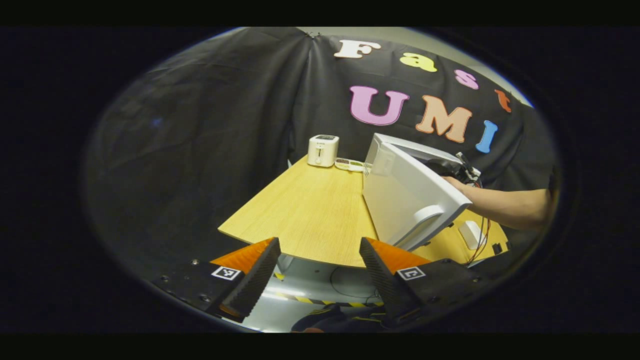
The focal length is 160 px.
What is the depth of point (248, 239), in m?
0.302
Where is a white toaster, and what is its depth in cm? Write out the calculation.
Location: (323, 143)
Edges: (308, 149), (337, 152)
Apparent size = √((337 - 308)² + (152 - 149)²) = 29 px
Actual size ≈ 13.5 cm
Depth = focal length · actual size / apparent size = 160 · 13.5 / 29 = 74.5 cm
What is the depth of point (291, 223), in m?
0.378
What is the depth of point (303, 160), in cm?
83.9
